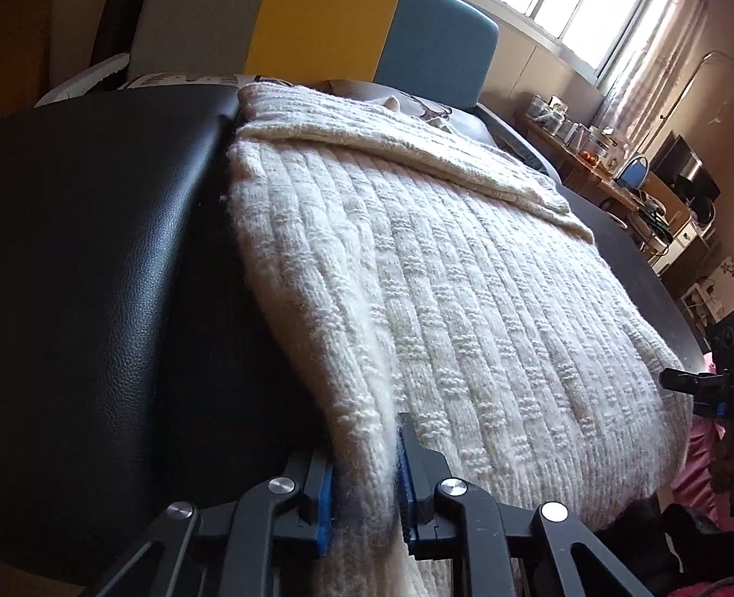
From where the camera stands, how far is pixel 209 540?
5.8cm

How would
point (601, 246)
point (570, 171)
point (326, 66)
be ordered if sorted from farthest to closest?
point (570, 171) → point (326, 66) → point (601, 246)

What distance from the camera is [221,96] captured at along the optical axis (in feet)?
1.243

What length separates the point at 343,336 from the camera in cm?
12.8

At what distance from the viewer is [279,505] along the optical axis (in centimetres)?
6.9

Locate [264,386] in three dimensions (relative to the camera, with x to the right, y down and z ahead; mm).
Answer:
(-49, 42, 151)

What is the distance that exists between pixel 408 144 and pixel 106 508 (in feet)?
1.143

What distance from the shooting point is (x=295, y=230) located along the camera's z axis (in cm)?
17.0

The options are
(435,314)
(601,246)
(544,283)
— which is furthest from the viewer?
(601,246)

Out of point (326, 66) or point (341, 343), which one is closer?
point (341, 343)

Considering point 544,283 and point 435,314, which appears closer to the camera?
point 435,314

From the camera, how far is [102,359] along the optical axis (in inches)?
5.08

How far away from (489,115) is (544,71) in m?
0.647

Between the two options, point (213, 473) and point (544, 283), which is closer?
point (213, 473)

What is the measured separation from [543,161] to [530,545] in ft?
3.104

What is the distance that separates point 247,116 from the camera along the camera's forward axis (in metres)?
0.274

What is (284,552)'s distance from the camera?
2.40 inches

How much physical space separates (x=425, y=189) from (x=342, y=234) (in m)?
0.129

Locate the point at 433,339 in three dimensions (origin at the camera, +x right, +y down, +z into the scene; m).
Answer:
(0.035, 0.021, 0.174)

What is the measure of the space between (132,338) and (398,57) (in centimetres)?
105.2

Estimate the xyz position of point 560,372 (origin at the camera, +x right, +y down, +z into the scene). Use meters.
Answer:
(0.129, 0.046, 0.192)

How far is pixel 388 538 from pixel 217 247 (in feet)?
0.617

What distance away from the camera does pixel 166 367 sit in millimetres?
142
